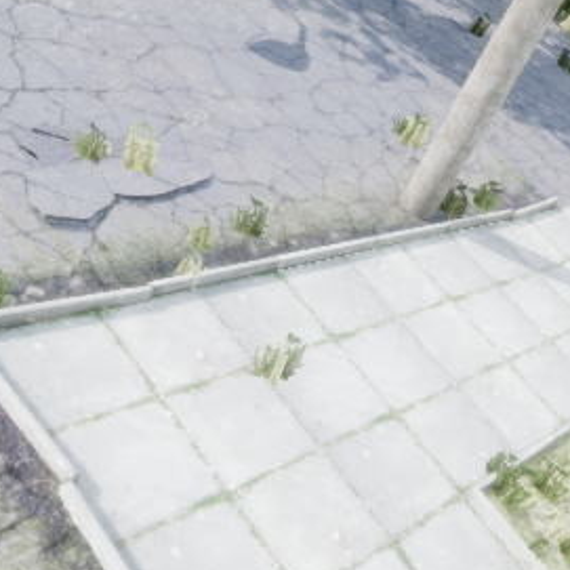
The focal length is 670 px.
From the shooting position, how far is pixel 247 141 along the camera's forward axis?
8892 millimetres

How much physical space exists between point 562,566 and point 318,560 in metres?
2.46

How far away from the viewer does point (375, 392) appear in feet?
21.1

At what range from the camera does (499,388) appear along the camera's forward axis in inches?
282

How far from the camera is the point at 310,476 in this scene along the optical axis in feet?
17.8

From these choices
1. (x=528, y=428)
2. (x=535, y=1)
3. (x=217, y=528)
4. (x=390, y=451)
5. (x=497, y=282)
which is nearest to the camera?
(x=217, y=528)

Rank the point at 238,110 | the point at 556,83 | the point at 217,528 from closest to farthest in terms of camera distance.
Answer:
the point at 217,528
the point at 238,110
the point at 556,83

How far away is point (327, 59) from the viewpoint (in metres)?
11.6

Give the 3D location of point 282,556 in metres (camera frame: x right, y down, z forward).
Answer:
(-0.02, 2.04, 4.77)

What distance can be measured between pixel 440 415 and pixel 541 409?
57.4 inches

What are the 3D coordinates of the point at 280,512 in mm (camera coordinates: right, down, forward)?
(-33, 1789, 5058)

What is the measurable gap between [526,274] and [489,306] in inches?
50.0

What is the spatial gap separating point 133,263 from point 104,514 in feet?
8.63

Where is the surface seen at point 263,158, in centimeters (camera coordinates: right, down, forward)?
(-20, -142, 876)

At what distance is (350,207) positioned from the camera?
28.5 feet

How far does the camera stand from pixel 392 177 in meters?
9.66

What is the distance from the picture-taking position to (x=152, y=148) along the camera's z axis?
24.3 feet

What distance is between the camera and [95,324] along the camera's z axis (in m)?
5.86

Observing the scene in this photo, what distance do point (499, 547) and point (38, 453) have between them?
3860 mm

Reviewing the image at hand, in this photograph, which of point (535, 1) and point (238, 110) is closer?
point (535, 1)

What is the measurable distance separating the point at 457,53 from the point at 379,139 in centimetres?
513

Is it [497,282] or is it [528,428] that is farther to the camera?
[497,282]

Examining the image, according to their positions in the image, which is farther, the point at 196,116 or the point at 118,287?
the point at 196,116
